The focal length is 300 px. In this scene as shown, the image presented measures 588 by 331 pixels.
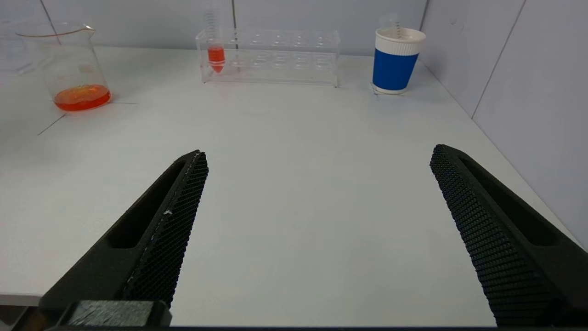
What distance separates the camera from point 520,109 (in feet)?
1.14

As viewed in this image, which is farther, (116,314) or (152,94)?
(152,94)

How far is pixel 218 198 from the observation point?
0.30 meters

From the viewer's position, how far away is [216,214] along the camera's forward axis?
0.931ft

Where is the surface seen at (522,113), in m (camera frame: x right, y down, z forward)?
(0.263, -0.065, 0.345)

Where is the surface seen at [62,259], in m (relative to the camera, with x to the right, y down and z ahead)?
(-0.190, 0.073, 0.241)

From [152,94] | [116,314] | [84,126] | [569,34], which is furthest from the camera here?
[152,94]

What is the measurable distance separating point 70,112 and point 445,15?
0.64m

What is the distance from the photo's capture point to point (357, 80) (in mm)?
547

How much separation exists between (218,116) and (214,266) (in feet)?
0.81

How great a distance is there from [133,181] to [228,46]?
45.3 cm

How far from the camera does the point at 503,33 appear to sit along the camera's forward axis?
38.1 cm

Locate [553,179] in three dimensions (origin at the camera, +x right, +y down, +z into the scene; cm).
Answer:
(26.0, 1.1, 30.0)

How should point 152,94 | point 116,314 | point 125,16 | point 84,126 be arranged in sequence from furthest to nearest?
1. point 125,16
2. point 152,94
3. point 84,126
4. point 116,314

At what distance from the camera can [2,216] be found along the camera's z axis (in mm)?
275

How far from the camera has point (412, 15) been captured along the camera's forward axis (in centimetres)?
62.1

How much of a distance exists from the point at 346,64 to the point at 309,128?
0.898 ft

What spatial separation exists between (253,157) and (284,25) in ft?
1.34

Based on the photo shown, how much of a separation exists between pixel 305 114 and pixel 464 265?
0.28m

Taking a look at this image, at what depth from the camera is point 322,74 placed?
0.53 metres

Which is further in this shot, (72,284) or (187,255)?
(187,255)

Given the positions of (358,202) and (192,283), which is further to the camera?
(358,202)

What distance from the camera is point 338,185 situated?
32.1cm
